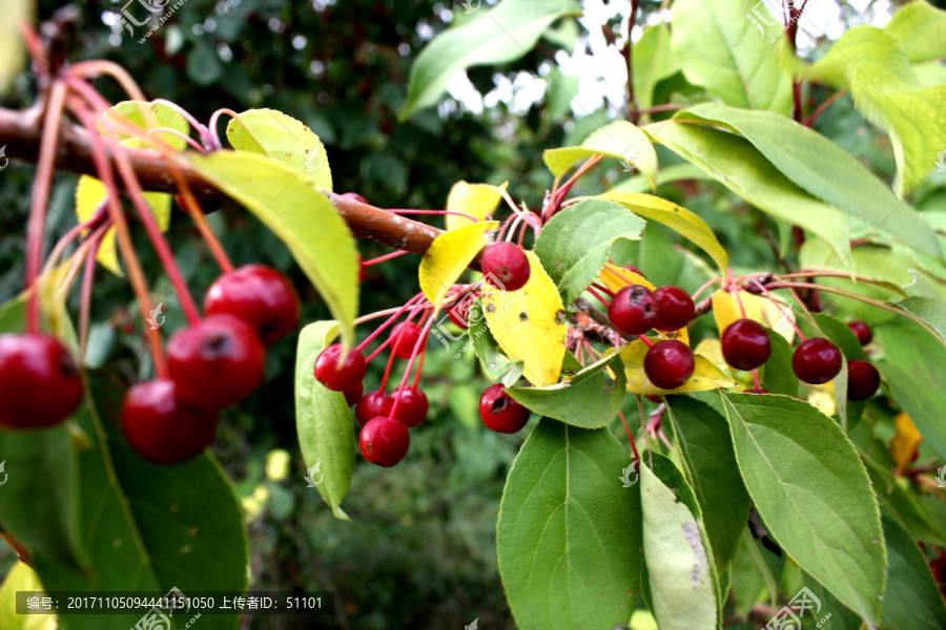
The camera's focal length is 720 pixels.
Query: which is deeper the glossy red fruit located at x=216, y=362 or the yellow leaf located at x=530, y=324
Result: yellow leaf
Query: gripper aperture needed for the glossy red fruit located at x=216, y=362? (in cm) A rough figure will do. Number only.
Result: 1
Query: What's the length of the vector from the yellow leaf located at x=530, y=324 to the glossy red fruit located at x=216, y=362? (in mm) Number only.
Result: 67
